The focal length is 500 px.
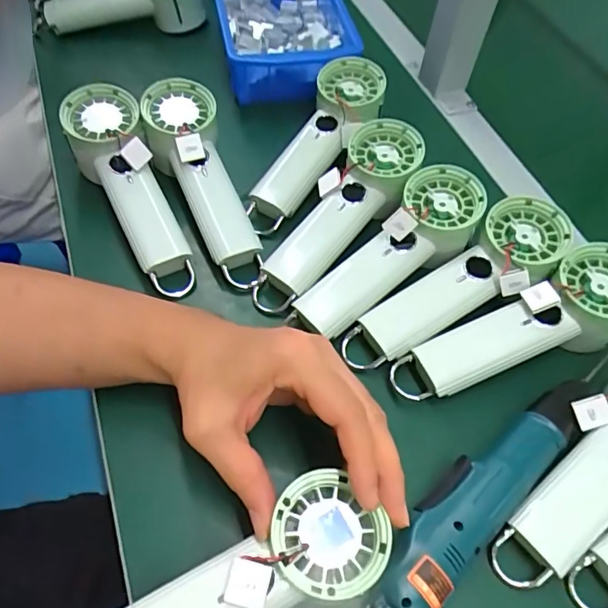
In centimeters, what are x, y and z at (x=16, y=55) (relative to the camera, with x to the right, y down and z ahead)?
(-33.9, -29.4, 59.5)

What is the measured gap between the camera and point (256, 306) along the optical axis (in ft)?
1.309

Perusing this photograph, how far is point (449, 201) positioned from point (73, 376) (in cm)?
30.5

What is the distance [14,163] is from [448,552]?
2.242ft

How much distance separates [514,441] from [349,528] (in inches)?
4.99

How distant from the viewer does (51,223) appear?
76.4 centimetres

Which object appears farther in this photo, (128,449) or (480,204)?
(480,204)

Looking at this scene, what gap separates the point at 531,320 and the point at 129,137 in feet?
1.108

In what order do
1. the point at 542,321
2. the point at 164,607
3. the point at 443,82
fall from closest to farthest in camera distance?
the point at 164,607 < the point at 542,321 < the point at 443,82

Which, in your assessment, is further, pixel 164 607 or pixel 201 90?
pixel 201 90

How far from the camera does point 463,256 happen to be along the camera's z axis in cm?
39.4

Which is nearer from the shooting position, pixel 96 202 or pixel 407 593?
pixel 407 593

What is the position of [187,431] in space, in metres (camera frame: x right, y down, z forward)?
(-0.063, 0.069, 0.274)

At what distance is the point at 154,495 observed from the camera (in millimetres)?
328

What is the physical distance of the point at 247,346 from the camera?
0.937 ft

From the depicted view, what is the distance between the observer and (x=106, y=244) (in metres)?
0.433

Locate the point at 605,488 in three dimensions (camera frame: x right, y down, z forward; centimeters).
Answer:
(18.6, 11.4, 31.1)

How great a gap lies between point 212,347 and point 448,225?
0.692ft

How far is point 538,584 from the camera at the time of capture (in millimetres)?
303

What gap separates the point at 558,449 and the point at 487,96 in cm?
43.2

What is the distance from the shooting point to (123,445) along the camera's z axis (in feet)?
1.112

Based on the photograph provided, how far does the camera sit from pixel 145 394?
13.81 inches

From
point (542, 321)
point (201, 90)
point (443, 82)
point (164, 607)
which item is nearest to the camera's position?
point (164, 607)
